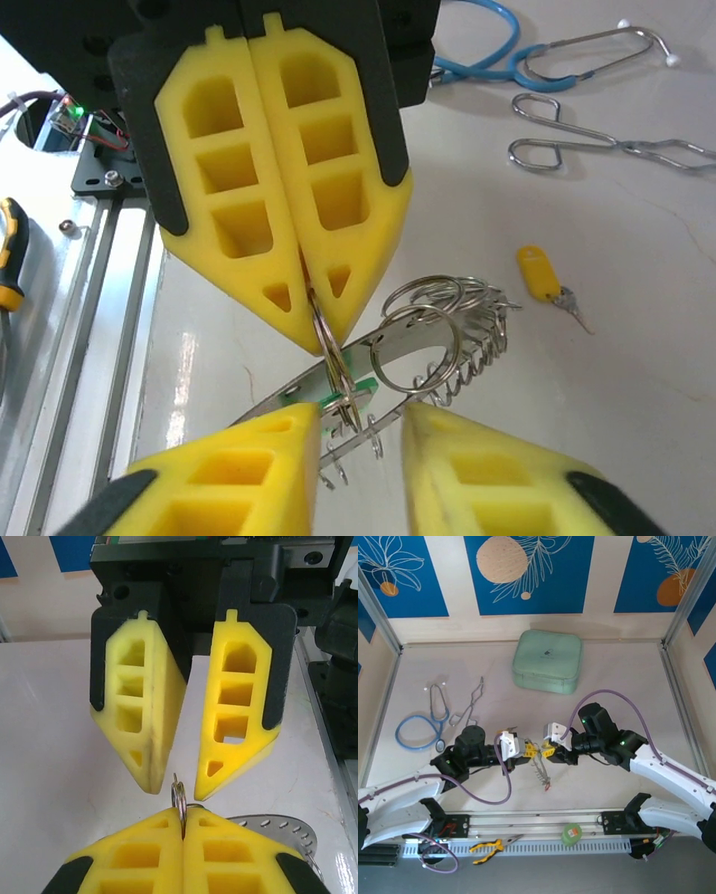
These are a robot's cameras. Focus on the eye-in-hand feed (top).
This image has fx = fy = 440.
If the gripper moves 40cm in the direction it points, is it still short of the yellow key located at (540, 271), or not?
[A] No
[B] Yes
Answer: A
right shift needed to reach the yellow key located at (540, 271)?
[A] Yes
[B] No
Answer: A
